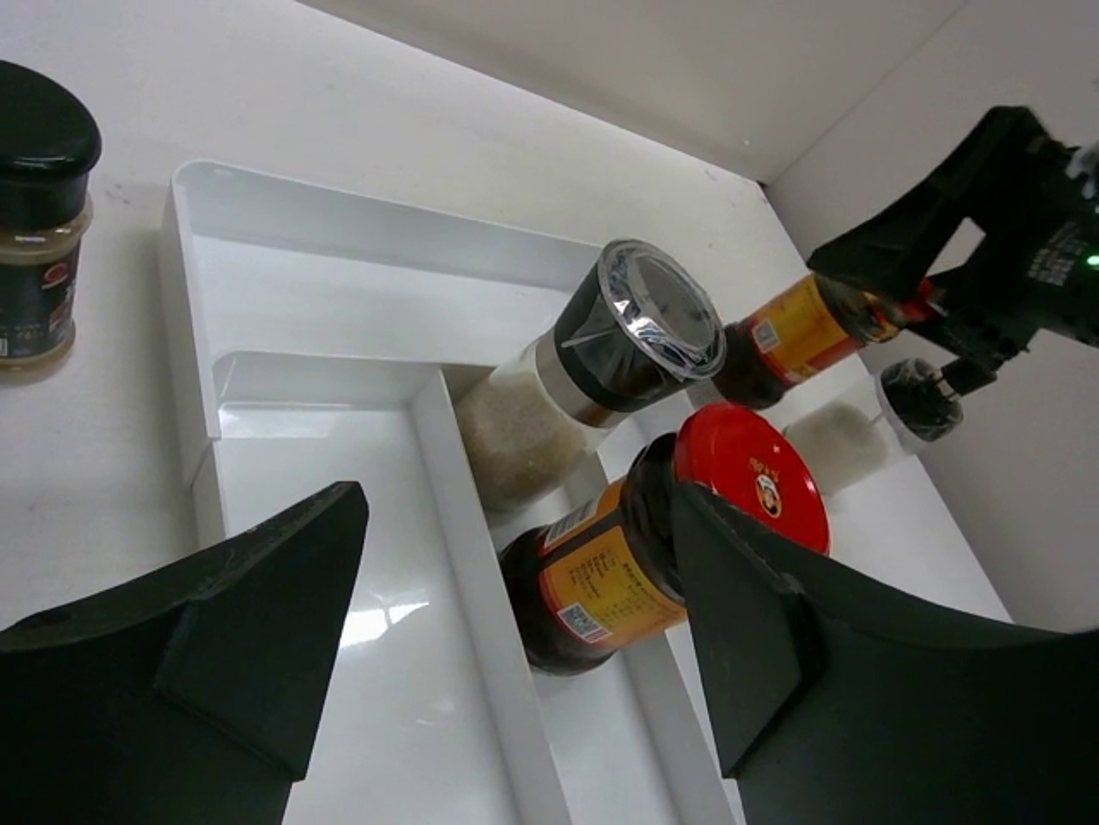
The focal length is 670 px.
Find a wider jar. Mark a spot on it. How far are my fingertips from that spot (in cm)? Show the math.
Where the fingertips would meet: at (515, 497), depth ≈ 14.9 cm
Wider jar: at (636, 336), depth ≈ 23.0 cm
Forward = object depth − fingertip depth = 23.0 − 14.9 = 8.1 cm
Right of the fingertips ≈ 3.9 cm
Down from the fingertips ≈ -4.6 cm
Straight-line distance = √(forward² + right² + down²) = √(8.1² + 3.9² + (-4.6)²) = 10.1 cm
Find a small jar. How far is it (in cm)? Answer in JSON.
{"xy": [52, 145], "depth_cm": 17.7}
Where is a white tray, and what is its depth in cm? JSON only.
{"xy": [330, 317], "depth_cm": 33.2}
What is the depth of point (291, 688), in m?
0.106
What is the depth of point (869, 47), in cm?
68.7
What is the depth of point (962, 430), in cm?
68.4
